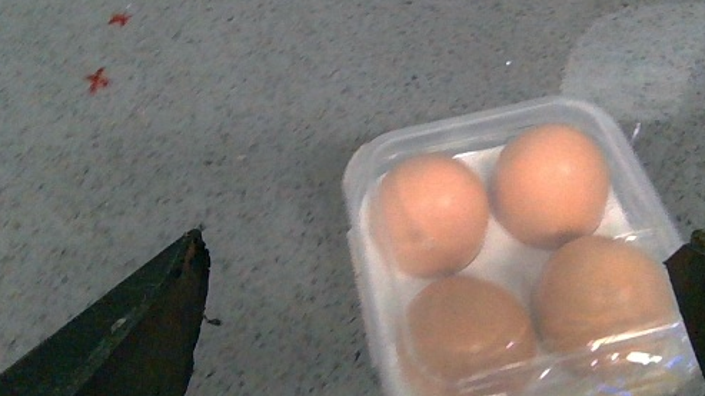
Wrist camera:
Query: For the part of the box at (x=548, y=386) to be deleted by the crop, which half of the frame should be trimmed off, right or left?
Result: right
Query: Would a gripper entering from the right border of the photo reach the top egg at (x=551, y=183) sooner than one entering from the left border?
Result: yes
